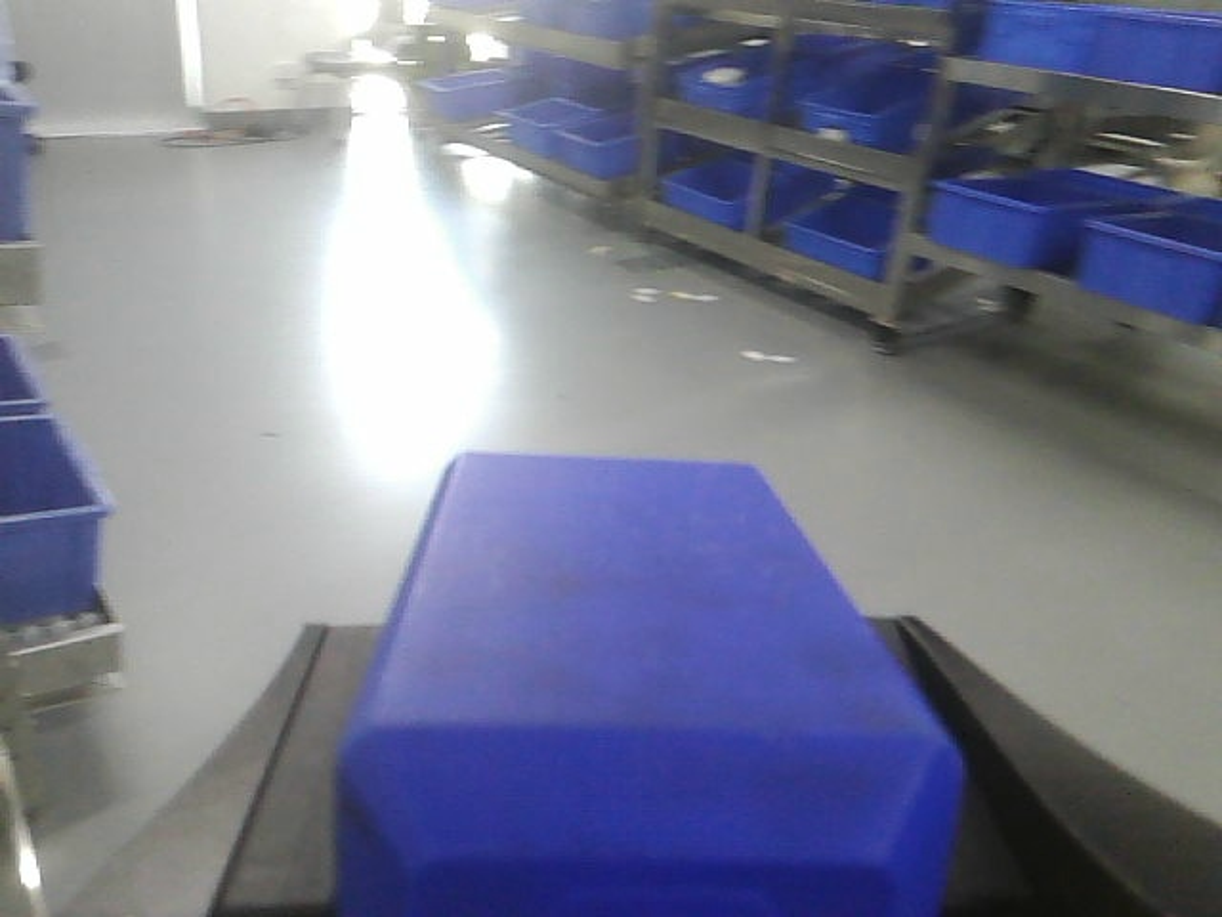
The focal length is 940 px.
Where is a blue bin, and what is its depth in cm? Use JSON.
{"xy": [48, 516], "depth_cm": 132.6}
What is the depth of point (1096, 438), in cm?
249.9
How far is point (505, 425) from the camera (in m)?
2.433
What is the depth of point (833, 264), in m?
3.150
